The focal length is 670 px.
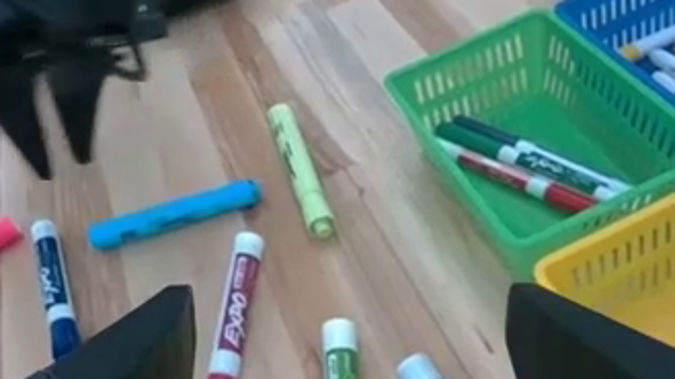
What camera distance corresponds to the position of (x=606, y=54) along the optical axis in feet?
1.255

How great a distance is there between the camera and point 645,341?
0.085 metres

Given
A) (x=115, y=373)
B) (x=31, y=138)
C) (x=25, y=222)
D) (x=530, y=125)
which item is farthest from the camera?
(x=25, y=222)

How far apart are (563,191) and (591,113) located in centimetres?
5.9

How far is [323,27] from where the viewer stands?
56.2 centimetres

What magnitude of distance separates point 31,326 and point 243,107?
221mm

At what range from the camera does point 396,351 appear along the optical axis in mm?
354

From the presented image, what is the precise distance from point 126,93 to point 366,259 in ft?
0.959

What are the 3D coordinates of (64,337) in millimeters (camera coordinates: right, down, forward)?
(-165, 89, 391)

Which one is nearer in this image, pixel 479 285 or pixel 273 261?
pixel 479 285

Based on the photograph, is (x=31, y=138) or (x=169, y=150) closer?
(x=31, y=138)

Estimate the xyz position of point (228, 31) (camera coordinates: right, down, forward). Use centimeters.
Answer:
(-9.8, -14.2, 59.3)

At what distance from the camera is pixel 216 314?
0.394 metres

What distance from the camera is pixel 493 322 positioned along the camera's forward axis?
1.158 feet

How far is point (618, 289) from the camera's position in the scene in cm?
33.1

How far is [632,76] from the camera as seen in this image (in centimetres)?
36.7

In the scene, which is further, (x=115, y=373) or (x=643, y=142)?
(x=643, y=142)

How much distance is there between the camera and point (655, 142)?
365 millimetres

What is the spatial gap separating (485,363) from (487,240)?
76 mm

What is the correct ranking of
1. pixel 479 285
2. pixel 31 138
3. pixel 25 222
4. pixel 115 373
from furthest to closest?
pixel 25 222 → pixel 31 138 → pixel 479 285 → pixel 115 373

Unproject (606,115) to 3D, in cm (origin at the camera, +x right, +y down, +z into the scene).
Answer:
(15.4, -4.3, 39.7)

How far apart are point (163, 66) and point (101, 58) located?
0.572 ft

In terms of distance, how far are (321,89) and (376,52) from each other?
0.054 meters
